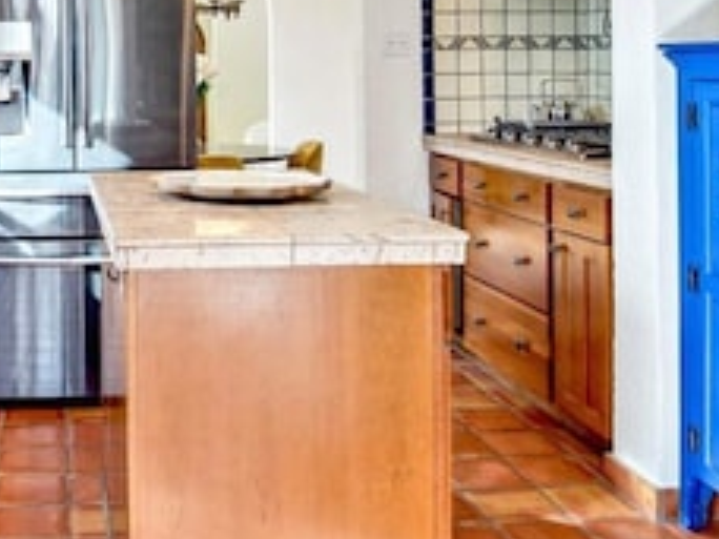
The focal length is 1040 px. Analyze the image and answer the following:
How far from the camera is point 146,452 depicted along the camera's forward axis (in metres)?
2.08

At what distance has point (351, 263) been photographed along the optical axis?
210cm

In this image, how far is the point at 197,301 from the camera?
81.0 inches

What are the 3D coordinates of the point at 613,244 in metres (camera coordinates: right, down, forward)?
(0.75, -0.10, 3.51)

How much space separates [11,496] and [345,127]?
21.7 feet

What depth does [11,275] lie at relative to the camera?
3786 millimetres

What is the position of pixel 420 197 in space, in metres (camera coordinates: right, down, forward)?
(0.26, -0.34, 5.01)

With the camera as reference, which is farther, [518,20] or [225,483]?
[518,20]

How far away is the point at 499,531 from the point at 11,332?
6.01 feet

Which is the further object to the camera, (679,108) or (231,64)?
(231,64)

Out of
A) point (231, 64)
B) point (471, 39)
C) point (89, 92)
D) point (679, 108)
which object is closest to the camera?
point (679, 108)

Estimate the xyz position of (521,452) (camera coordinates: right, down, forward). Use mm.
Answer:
(492, 577, 3767)

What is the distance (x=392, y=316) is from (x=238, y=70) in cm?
780

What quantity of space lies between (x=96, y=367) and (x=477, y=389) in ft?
4.89

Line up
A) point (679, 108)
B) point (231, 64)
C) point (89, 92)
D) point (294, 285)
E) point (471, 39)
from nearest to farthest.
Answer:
point (294, 285)
point (679, 108)
point (89, 92)
point (471, 39)
point (231, 64)

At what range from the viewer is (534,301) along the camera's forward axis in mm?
4093

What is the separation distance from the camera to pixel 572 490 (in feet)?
11.4

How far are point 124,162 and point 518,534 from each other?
6.09 ft

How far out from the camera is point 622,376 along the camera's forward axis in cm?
352

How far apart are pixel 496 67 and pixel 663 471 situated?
231 centimetres

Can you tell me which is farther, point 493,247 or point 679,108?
point 493,247

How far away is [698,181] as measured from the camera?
3.06m

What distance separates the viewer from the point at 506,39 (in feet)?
16.7
